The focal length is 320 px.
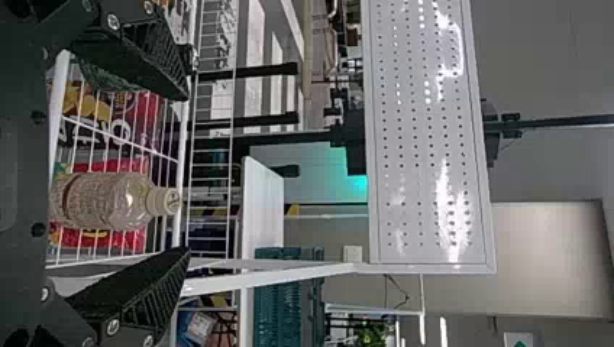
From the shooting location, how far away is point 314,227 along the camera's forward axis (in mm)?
2142

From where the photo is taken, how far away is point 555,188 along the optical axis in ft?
7.439

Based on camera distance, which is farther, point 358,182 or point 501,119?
point 358,182

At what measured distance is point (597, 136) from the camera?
81.65 inches

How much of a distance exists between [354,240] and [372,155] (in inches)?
65.02

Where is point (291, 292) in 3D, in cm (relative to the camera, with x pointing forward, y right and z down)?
(114.7, -7.3, 44.2)

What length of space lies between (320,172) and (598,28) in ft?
7.109

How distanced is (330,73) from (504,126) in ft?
20.328

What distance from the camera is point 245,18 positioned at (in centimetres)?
340.5

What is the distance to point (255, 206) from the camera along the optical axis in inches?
51.77

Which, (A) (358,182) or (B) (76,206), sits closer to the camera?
(B) (76,206)

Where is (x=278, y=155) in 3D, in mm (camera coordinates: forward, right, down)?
(2336, -244, -124)

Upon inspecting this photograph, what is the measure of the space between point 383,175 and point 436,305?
71.08 inches

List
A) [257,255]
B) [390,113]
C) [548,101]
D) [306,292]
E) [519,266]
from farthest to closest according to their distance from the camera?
[548,101] > [519,266] > [257,255] > [306,292] > [390,113]

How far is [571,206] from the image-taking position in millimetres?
1917

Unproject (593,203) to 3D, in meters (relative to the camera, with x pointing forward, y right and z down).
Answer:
(1.900, 1.714, 0.189)

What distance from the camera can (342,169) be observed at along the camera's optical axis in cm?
224.2

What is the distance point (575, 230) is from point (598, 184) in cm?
36.4

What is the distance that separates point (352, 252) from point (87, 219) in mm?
1887

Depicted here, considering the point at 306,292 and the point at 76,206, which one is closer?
the point at 76,206

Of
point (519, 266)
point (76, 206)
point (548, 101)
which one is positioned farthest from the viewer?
point (548, 101)

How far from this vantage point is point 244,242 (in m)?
1.193

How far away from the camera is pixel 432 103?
517 millimetres
